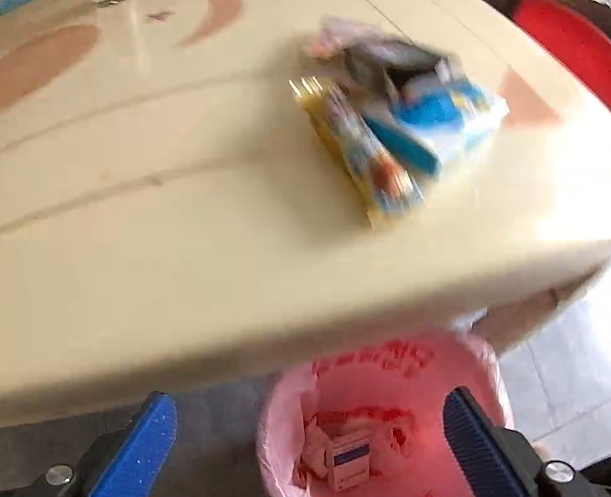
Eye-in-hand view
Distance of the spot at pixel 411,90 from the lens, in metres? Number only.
0.22
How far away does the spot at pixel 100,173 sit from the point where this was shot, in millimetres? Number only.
238
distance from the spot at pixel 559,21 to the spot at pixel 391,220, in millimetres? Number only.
627
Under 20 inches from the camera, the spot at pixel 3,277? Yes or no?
Yes
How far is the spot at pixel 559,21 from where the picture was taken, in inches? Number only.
20
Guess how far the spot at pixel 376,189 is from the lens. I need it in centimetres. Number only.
21
